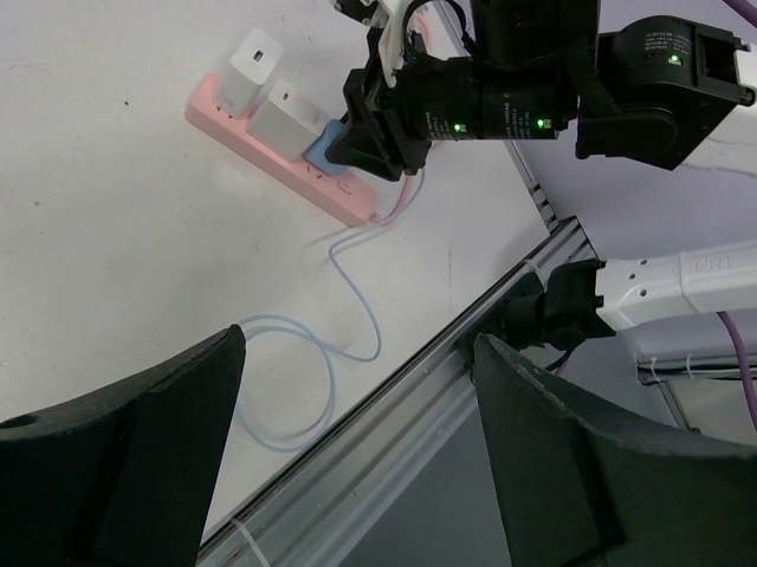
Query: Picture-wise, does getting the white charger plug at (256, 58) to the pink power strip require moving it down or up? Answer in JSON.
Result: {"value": "down"}
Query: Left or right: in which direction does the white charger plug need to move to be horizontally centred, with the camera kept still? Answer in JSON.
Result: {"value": "right"}
